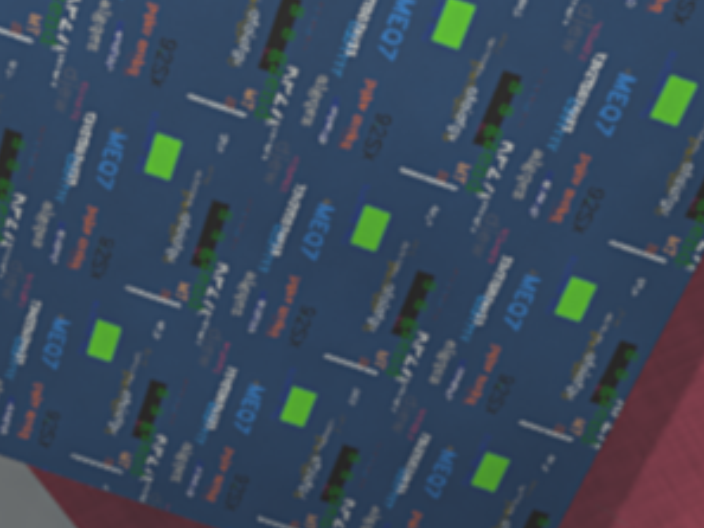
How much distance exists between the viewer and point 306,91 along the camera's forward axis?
0.729ft

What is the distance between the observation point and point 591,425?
257 millimetres

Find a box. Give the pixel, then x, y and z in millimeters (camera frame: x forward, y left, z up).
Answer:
(352, 55), at (219, 0, 47)

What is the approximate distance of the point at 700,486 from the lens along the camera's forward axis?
337 millimetres

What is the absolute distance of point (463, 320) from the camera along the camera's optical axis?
24.6 cm

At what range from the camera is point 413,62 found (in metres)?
0.220
